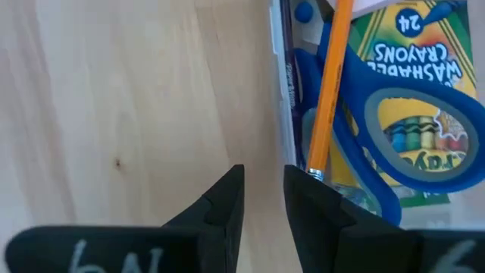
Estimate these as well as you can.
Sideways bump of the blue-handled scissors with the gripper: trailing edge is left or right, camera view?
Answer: left
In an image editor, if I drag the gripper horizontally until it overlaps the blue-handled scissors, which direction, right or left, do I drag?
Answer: right
